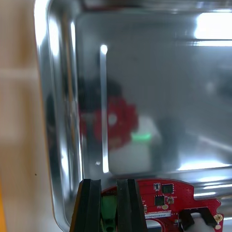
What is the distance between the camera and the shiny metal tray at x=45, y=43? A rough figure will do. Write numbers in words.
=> One hundred forty-two millimetres.
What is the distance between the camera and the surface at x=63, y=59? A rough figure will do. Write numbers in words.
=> One hundred sixty-seven millimetres.
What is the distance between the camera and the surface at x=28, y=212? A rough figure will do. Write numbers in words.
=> Two hundred twenty-seven millimetres.
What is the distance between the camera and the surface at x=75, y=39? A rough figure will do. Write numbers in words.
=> One hundred sixty-eight millimetres.
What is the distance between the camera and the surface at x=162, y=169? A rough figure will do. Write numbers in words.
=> Two hundred twenty-six millimetres.
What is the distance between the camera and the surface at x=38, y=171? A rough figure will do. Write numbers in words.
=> Two hundred twelve millimetres.
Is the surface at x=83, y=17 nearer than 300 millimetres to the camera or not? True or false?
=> True.
